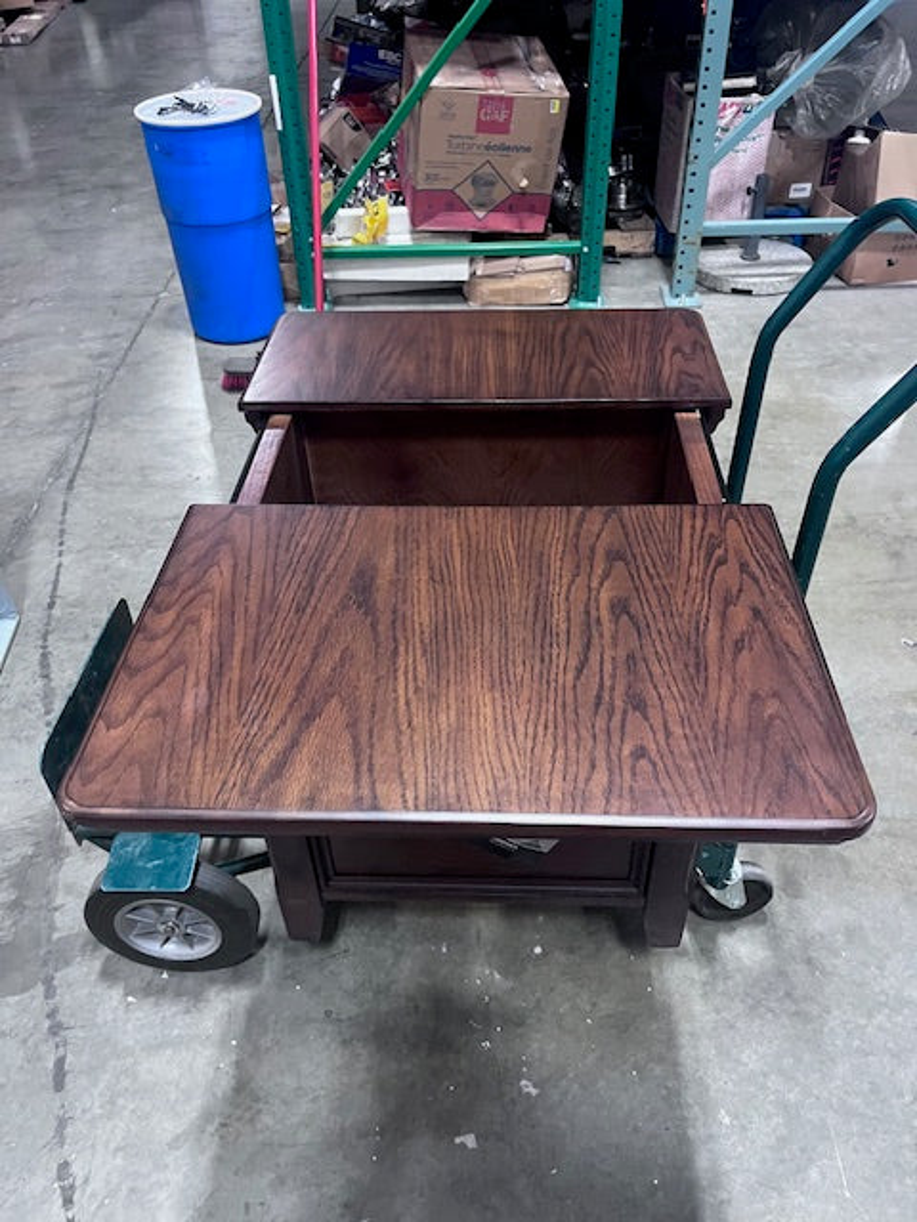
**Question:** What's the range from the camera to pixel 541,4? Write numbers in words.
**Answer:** fourteen feet

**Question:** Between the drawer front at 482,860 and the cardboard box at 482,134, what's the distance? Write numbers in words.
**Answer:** eight feet

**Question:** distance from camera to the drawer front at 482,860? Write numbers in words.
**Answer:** seven feet

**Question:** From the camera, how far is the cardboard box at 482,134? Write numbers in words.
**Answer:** twelve feet

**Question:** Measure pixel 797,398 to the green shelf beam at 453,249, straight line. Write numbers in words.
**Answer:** four feet

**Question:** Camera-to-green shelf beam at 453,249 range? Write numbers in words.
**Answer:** thirteen feet

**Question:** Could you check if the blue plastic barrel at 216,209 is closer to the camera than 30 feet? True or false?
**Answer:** true

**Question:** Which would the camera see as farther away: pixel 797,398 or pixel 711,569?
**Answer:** pixel 797,398

